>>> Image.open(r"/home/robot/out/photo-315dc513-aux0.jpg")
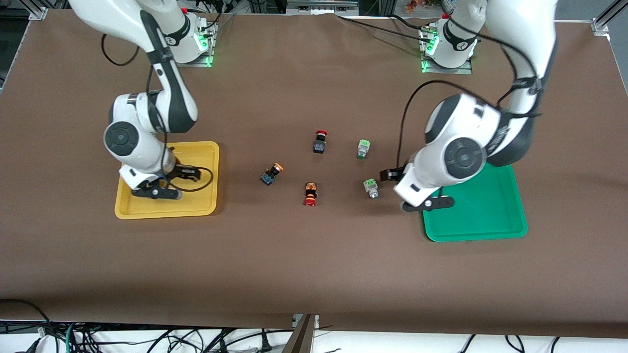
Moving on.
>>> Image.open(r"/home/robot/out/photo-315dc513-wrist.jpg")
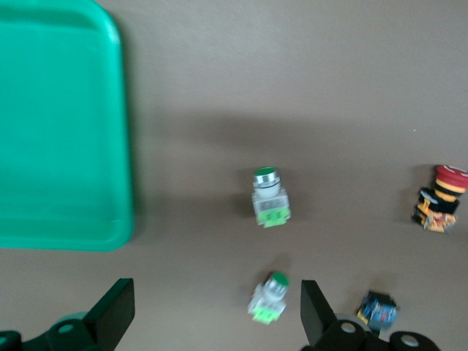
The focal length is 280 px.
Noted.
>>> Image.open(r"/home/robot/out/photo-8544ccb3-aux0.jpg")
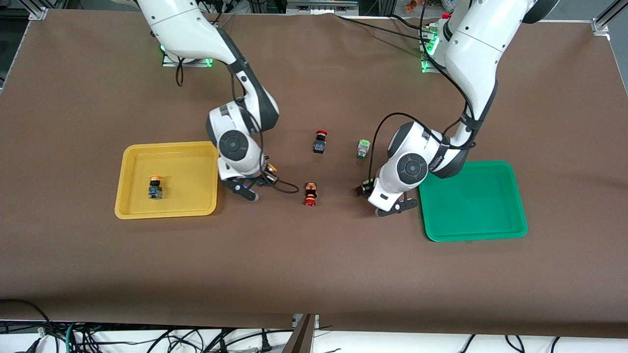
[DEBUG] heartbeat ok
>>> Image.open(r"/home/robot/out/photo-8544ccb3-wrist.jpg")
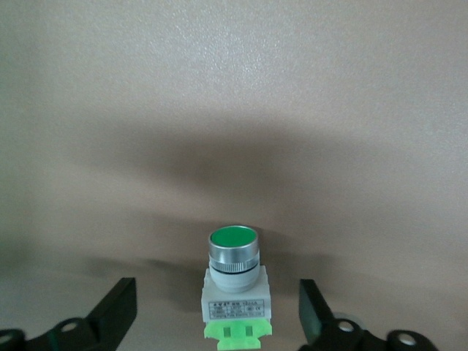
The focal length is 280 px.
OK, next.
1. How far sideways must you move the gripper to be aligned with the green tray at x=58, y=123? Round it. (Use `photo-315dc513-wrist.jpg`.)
19 cm to the left
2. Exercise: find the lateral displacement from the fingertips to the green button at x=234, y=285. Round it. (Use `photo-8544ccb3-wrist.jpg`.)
1 cm to the right
